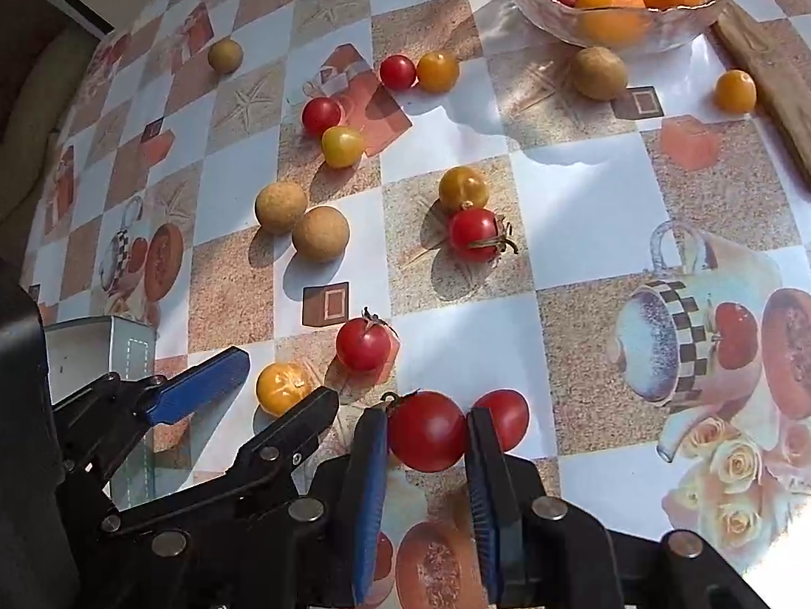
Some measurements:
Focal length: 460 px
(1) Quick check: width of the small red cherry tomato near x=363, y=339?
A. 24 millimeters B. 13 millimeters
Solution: A
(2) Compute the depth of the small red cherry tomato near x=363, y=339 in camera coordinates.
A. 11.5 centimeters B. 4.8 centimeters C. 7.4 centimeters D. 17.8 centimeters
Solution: D
